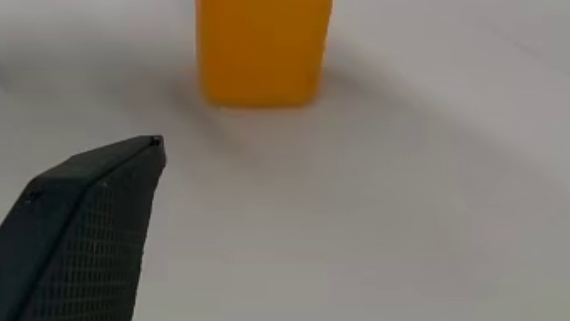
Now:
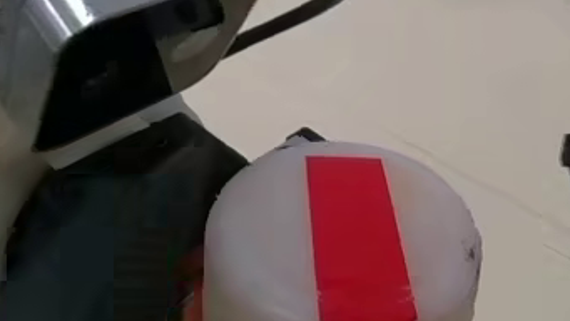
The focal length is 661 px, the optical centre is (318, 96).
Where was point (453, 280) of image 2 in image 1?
moved
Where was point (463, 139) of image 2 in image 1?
[522, 15]
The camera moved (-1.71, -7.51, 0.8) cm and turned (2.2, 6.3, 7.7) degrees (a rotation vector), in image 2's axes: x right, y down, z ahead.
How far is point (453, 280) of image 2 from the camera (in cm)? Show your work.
Match in image 1: it moved, so can't triangulate
Estimated depth ≈ 9.4 cm
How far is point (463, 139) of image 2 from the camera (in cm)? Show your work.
Match in image 1: (522, 15)
Lens distortion: small
With the camera's turn undone = (522, 15) rotated by (-2.2, -6.3, -7.7) degrees = (434, 21)
Disparity in y = 21 − 139 = -118 px
Pixels from centre = 21 − 96 = -75 px
Depth = (focal length × move down − pixels from centre × move ahead) / disparity = (661 × (-7.51) − (-75) × 0.8) / (-118) = (-4964.11 − (-60)) / (-118) = -4904.11 / (-118) = 41.6 cm
